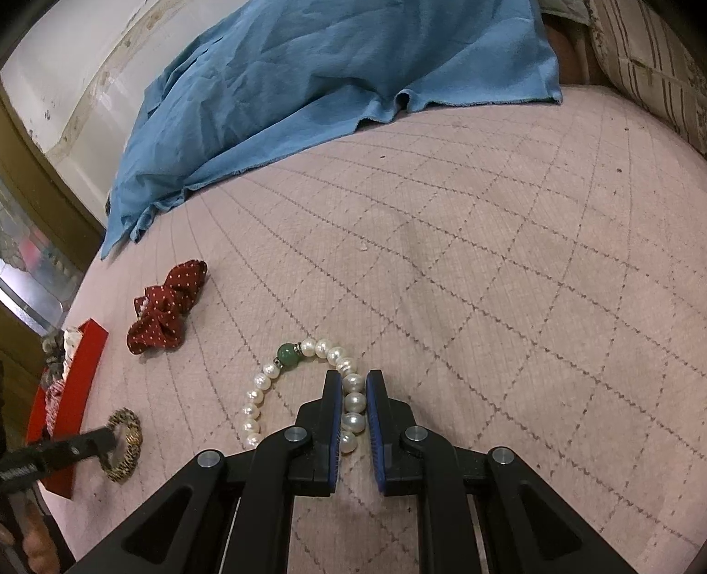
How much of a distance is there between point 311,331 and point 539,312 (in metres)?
0.117

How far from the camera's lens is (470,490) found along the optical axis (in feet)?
0.193

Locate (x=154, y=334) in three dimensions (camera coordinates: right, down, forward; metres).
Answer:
(-0.164, 0.036, 0.187)

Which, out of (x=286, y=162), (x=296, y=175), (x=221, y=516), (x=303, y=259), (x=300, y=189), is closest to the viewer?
(x=221, y=516)

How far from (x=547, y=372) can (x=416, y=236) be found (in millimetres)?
107

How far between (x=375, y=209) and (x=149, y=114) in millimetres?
826

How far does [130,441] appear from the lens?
0.137 metres

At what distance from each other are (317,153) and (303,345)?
0.259 meters

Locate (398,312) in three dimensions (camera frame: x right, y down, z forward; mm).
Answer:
(22, 12, 139)

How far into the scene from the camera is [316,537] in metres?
0.081

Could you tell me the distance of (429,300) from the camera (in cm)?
13.5

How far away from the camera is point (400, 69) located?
0.306 metres

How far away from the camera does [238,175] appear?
15.37 inches

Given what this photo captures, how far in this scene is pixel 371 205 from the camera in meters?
0.202

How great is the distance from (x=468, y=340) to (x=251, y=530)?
0.108 m

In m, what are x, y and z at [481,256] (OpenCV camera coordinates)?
(0.068, -0.017, 0.139)

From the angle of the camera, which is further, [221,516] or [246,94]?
[246,94]

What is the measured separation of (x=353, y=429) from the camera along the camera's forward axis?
0.352 feet

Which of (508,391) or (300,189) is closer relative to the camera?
(508,391)

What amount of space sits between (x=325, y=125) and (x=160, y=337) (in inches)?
13.45

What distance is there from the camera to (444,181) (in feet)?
0.624

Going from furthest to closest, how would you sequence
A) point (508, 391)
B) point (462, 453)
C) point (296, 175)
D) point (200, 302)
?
1. point (296, 175)
2. point (200, 302)
3. point (508, 391)
4. point (462, 453)

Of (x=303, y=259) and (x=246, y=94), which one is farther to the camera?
(x=246, y=94)
